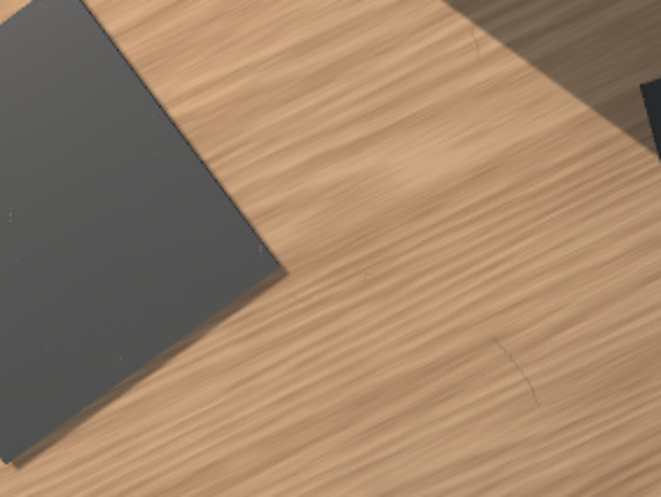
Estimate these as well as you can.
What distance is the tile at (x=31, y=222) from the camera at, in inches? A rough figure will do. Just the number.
15
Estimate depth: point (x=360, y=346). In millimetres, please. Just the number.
389
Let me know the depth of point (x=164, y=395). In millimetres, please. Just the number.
392
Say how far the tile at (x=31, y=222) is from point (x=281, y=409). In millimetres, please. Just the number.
94
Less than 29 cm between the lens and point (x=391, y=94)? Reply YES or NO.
NO
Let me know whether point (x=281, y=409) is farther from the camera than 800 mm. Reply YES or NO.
NO
